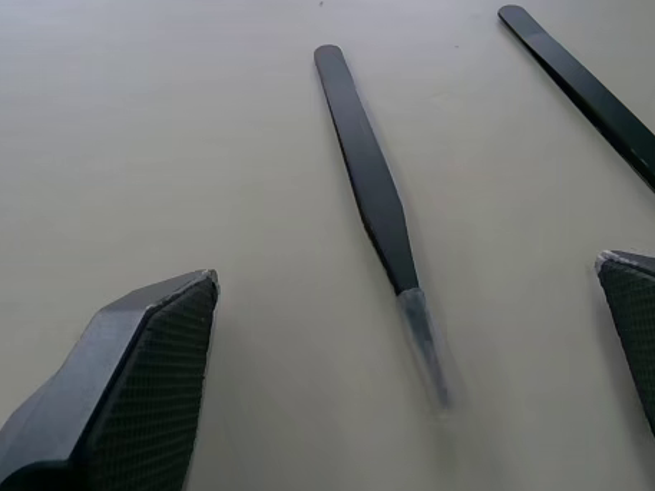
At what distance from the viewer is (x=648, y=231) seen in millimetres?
110

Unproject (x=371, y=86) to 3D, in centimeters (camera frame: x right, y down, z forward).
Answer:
(1.1, -4.0, 14.1)

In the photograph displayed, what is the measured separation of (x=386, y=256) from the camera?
10.6cm

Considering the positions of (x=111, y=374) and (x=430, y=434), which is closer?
(x=111, y=374)

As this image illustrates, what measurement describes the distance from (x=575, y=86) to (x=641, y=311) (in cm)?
7.1

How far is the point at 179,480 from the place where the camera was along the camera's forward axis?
82 millimetres

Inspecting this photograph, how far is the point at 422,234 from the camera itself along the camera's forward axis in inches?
4.37

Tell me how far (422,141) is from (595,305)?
5.3 cm

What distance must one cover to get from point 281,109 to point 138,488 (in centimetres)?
9.4

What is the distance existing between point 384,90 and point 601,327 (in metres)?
0.077

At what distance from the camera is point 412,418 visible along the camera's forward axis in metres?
0.090

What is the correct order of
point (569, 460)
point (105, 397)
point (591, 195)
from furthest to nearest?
1. point (591, 195)
2. point (569, 460)
3. point (105, 397)

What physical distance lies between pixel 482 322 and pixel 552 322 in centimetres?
1.2

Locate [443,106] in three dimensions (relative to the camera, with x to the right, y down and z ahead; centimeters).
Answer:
(2.8, -3.4, 13.5)

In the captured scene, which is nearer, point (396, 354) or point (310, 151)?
point (396, 354)

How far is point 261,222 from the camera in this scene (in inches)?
4.56

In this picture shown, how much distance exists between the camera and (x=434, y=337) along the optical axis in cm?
9.9

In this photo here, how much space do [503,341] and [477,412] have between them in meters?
0.014

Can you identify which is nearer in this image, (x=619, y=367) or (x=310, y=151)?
(x=619, y=367)

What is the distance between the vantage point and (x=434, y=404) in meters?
0.091

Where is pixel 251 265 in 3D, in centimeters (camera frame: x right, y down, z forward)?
(-1.5, 0.4, 11.0)

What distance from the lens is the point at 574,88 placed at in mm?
133

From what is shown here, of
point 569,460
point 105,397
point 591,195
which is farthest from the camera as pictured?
point 591,195
